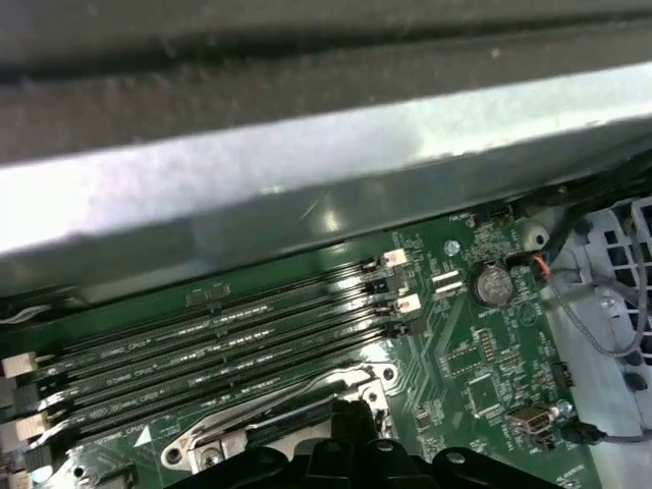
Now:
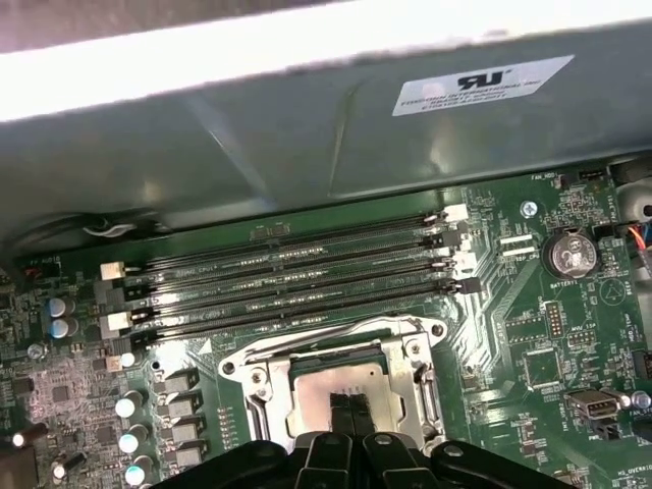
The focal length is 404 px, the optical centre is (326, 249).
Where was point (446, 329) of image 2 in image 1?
[396, 372]
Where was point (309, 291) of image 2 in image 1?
[257, 354]
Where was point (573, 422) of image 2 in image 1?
[515, 440]
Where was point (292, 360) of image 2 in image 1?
[248, 432]
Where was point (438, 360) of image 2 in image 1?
[393, 404]
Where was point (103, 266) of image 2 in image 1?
[7, 360]
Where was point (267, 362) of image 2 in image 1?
[220, 440]
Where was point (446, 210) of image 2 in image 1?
[386, 256]
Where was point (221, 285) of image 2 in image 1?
[157, 361]
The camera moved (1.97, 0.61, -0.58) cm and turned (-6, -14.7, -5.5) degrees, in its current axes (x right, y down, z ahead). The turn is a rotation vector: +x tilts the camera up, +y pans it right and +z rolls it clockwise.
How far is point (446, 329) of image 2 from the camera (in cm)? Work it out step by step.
Same point in image 1: (396, 372)
Lens distortion: small
Corrected for the turn = (396, 372) rotated by (6, 14.7, 5.5) degrees = (495, 346)
Parallax in x = 495 − 446 = 49 px
Pixels from centre = 495 − 326 = 169 px
Depth = (focal length × move right − pixels from centre × move ahead) / parallax = (404 × 1.97 − 169 × (-0.58)) / 49 = (795.88 − (-98.02)) / 49 = 893.9 / 49 = 18.2 cm
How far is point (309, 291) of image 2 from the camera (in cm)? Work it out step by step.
Same point in image 1: (257, 354)
Lens distortion: small
Corrected for the turn = (257, 354) rotated by (6, 14.7, 5.5) degrees = (354, 307)
Parallax in x = 354 − 309 = 45 px
Pixels from centre = 354 − 326 = 28 px
Depth = (focal length × move right − pixels from centre × move ahead) / parallax = (404 × 1.97 − 28 × (-0.58)) / 45 = (795.88 − (-16.24)) / 45 = 812.12 / 45 = 18.0 cm
